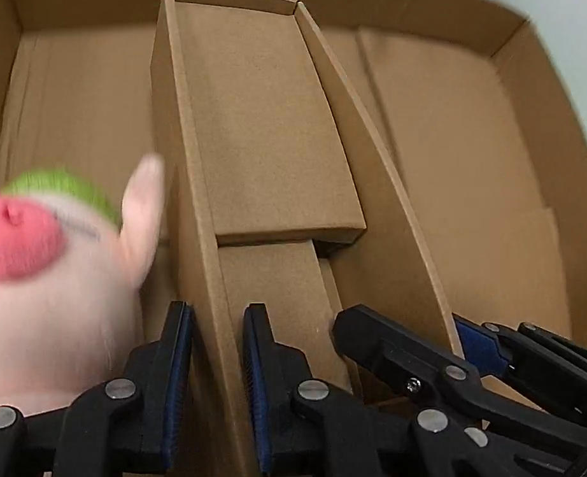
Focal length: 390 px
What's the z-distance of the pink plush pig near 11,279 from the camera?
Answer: 3.6 inches
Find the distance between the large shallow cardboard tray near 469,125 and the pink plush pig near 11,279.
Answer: 13.1 inches
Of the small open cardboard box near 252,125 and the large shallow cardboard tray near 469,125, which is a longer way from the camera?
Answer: the large shallow cardboard tray
